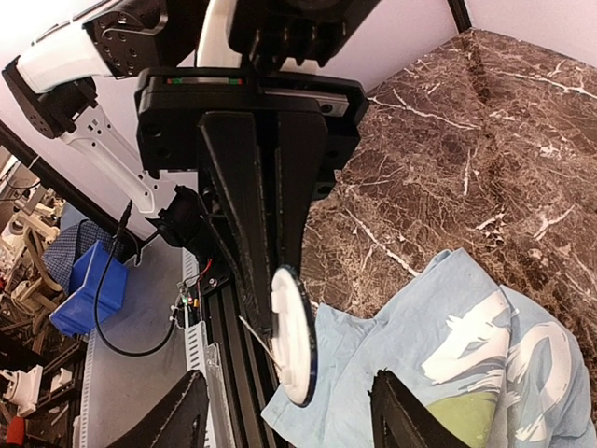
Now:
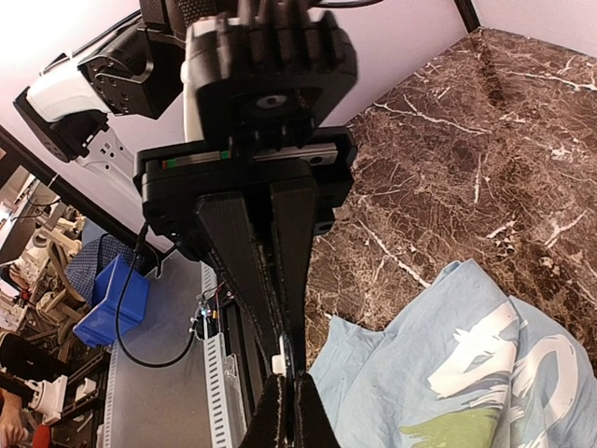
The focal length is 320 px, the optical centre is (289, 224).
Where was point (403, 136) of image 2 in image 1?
[392, 129]
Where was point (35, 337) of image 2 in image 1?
[10, 327]
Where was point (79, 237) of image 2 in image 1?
[57, 224]
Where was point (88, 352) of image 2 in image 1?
[62, 343]
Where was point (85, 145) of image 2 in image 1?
[72, 120]
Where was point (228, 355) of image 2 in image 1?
[210, 343]
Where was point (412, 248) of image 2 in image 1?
[401, 238]
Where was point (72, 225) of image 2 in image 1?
[50, 211]
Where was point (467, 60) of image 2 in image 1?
[458, 58]
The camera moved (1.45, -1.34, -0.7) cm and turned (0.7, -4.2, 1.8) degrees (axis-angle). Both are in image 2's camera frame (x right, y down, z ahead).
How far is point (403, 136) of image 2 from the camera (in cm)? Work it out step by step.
Match in image 1: (392, 129)
Lens distortion: too large to triangulate
Depth by eye ≈ 51.5 cm
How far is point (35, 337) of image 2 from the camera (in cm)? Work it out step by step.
Match in image 1: (10, 327)
Lens distortion: too large to triangulate
Depth by eye ≈ 236.6 cm
